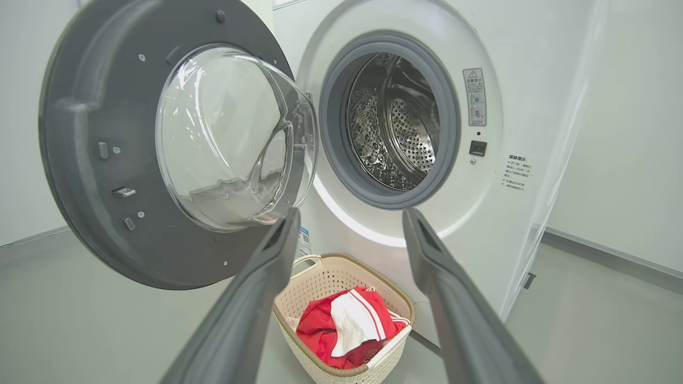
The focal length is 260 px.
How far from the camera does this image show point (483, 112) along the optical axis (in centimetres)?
36.1

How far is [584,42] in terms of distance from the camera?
0.264 meters

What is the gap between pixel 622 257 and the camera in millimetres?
733

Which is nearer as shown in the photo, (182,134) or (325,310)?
(182,134)

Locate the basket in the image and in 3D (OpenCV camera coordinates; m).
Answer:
(320, 278), at (-0.053, 0.164, 0.657)

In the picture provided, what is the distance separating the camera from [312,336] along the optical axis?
20.90 inches

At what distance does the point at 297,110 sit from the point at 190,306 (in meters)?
0.595

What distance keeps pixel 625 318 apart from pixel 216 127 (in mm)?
973

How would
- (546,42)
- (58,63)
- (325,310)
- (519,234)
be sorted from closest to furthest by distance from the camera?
(58,63)
(546,42)
(519,234)
(325,310)

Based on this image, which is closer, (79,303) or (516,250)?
(516,250)

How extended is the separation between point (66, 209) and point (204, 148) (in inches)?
5.69

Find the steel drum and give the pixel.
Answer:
[395, 122]

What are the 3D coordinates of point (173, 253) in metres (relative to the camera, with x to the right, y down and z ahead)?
(-0.212, 0.051, 0.326)

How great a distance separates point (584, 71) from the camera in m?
0.282

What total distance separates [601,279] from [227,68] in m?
1.068

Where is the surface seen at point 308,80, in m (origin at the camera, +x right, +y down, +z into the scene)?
(-0.069, -0.279, 0.549)

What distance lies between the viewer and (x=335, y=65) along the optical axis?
19.19 inches

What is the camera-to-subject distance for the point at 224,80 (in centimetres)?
32.7

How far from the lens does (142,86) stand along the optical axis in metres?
0.271
